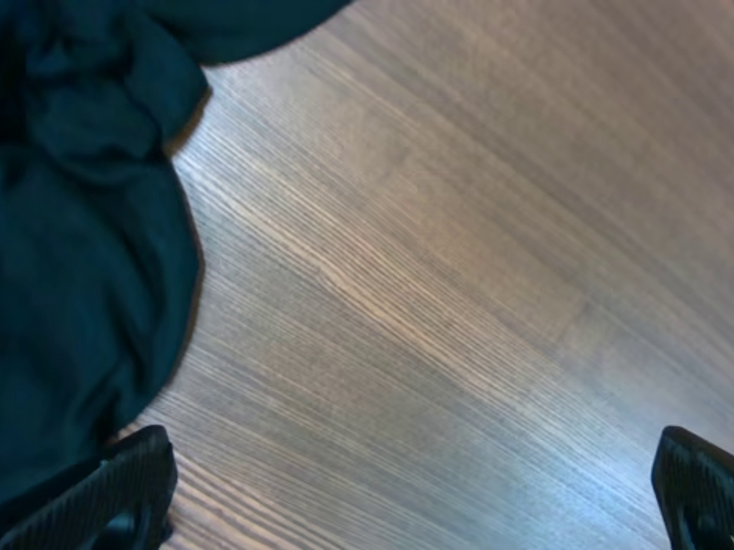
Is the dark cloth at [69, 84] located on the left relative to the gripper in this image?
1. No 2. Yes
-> 2.
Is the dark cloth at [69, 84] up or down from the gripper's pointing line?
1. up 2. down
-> 1.
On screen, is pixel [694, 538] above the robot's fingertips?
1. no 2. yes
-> 1.
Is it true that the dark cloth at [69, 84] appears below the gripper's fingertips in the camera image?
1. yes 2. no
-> 2.
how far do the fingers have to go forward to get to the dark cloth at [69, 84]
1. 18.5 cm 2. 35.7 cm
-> 1.
